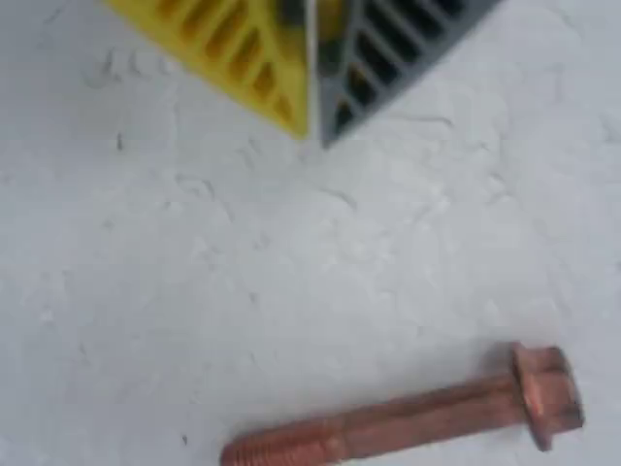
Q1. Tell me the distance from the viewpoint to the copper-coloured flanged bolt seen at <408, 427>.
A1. 5.3 in

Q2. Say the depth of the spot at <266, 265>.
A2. 5.8 in

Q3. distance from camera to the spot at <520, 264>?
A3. 5.6 in

